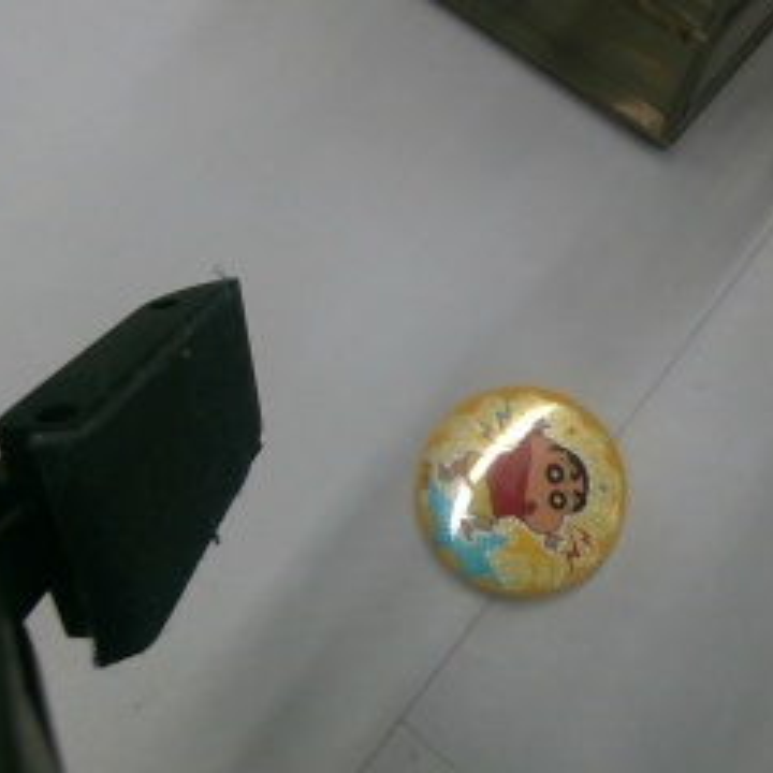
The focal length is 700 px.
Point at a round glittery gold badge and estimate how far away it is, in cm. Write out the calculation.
Location: (520, 471)
Edge pixels: (417, 491), (623, 491)
Apparent span = 623 − 417 = 206 px
Physical span ≈ 4.3 cm
Distance = focal length × physical span / apparent span = 700 × 4.3 / 206 = 14.6 cm
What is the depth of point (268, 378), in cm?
15.5
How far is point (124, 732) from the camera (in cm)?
13.3
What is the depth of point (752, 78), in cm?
18.5
